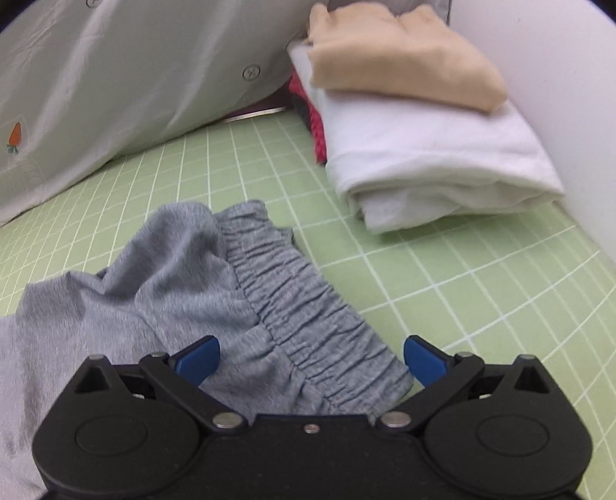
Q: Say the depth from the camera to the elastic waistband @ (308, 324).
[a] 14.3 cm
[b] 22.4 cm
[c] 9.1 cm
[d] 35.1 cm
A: [a]
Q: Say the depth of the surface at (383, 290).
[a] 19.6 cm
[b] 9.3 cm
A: [a]
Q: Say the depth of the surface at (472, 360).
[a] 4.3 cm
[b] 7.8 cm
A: [b]
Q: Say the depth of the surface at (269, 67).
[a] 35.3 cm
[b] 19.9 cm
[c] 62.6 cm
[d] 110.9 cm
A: [a]
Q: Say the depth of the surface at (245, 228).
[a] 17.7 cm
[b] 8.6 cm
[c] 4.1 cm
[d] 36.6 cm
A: [a]
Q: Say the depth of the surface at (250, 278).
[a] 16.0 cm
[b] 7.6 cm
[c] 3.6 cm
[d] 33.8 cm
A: [a]
